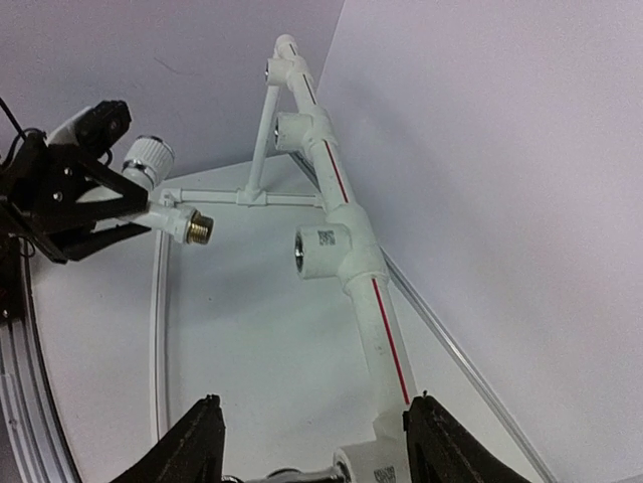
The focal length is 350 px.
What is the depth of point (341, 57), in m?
0.762
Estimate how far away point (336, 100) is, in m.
0.828
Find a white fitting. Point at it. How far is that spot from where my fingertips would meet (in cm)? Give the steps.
Where the fingertips would meet: at (321, 415), depth ≈ 9.4 cm
White fitting: at (323, 246), depth ≈ 23.2 cm
Ahead = object depth − fingertip depth = 23.2 − 9.4 = 13.8 cm
Right of the fingertips ≈ 0.4 cm
Down from the fingertips ≈ -4.9 cm
Straight-line distance = √(ahead² + right² + down²) = √(13.8² + 0.4² + (-4.9)²) = 14.6 cm
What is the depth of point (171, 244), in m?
0.669
